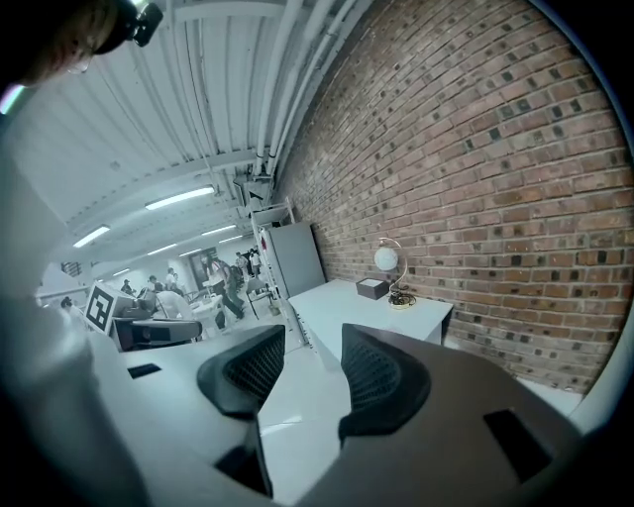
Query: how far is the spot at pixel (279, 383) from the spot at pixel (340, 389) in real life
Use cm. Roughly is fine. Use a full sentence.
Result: The spot at pixel (340, 389) and the spot at pixel (279, 383) are 60 centimeters apart.
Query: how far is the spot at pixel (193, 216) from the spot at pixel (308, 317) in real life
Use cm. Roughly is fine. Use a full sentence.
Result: The spot at pixel (308, 317) and the spot at pixel (193, 216) are 412 centimeters apart.
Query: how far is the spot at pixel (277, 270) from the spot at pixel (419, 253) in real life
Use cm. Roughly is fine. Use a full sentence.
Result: The spot at pixel (419, 253) and the spot at pixel (277, 270) are 137 centimeters apart.
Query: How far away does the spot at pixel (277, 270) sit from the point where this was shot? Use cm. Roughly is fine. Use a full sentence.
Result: The spot at pixel (277, 270) has a depth from the camera of 164 centimeters.
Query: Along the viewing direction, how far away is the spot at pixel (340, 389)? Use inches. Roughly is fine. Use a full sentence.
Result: In camera coordinates, the spot at pixel (340, 389) has a depth of 38 inches.
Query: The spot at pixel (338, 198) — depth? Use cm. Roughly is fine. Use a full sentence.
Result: Relative to the camera, the spot at pixel (338, 198) sits at a depth of 125 centimeters.
